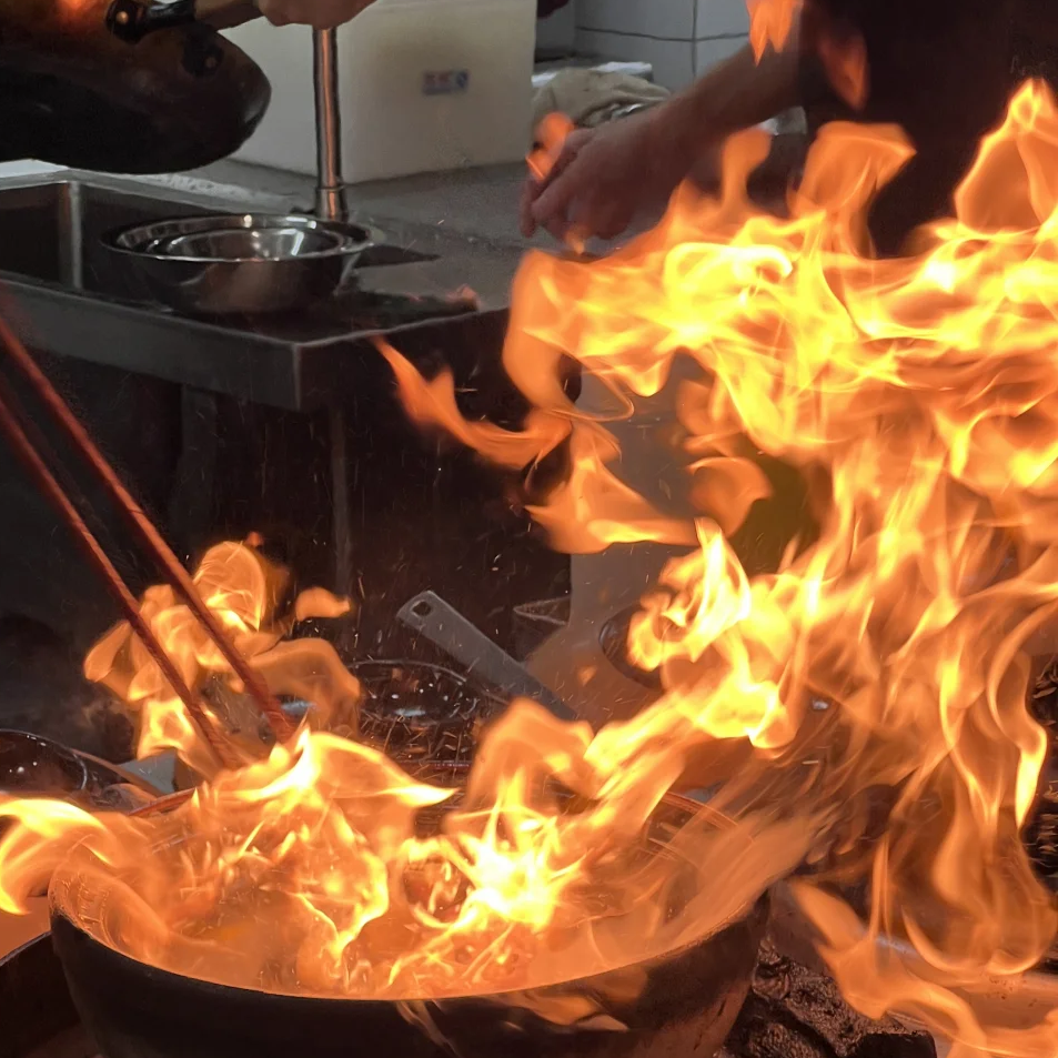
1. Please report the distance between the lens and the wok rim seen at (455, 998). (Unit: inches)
~48 inches
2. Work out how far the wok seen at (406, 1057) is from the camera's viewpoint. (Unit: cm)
~121 centimetres
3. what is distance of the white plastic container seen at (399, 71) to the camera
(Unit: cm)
~275 centimetres
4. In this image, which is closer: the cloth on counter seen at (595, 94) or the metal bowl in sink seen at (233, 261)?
the metal bowl in sink
